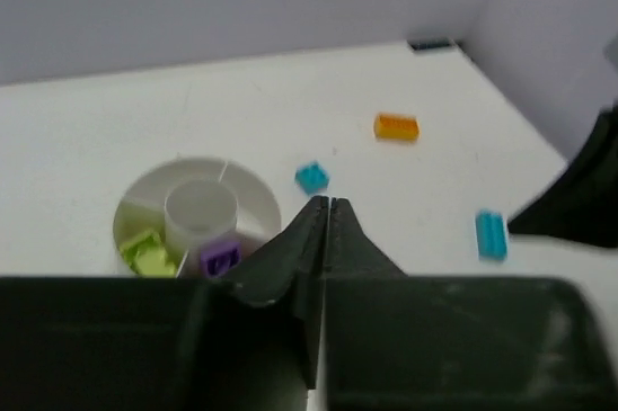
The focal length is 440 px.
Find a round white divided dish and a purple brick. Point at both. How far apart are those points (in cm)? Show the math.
Round white divided dish: pixel (197, 202), depth: about 40.5 cm
Purple brick: pixel (220, 256), depth: about 37.3 cm
Offset in the image plane: about 5.2 cm
Depth offset = 40.5 - 37.3 = 3.2 cm
Total distance = sqrt(offset in the image plane^2 + depth offset^2) = sqrt(5.2^2 + 3.2^2) = 6.1 cm
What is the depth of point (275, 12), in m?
0.671
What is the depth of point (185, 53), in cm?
64.8
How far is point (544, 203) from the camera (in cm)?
34.5
